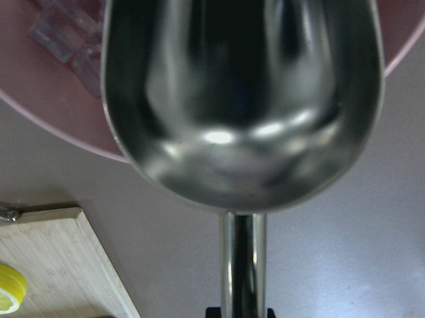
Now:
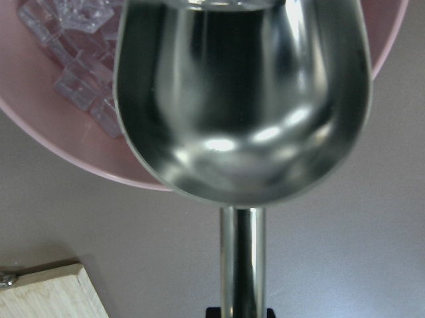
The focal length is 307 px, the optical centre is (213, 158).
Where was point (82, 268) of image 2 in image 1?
[81, 212]
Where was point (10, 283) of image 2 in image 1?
[14, 219]
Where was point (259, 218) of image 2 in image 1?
moved
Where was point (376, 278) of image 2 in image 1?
[368, 249]
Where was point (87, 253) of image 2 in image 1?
[86, 198]
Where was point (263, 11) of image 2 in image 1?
out of view
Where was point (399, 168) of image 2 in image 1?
[415, 147]
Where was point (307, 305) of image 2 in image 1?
[296, 264]
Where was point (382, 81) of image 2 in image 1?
[416, 49]
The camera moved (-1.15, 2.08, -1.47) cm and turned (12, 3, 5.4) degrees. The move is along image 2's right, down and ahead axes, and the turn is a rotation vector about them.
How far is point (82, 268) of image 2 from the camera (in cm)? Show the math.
Same point in image 1: (81, 212)
Lens distortion: small
With the camera's turn undone = (81, 212) rotated by (-12, -3, -5.4) degrees = (61, 299)
Disparity in y = 299 - 268 = 31 px
Pixels from centre = 299 - 158 = 141 px
Depth = (focal length × move down - pixels from centre × move ahead) / disparity = (307 × 2.08 - 141 × (-1.47)) / 31 = (638.56 - (-207.27)) / 31 = 845.83 / 31 = 27.3 cm
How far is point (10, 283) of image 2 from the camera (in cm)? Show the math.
Same point in image 1: (14, 219)
Lens distortion: small
With the camera's turn undone = (14, 219) rotated by (-12, -3, -5.4) degrees = (-15, 316)
Disparity in y = 316 - 283 = 33 px
Pixels from centre = 316 - 158 = 158 px
Depth = (focal length × move down - pixels from centre × move ahead) / disparity = (307 × 2.08 - 158 × (-1.47)) / 33 = (638.56 - (-232.26)) / 33 = 870.82 / 33 = 26.4 cm
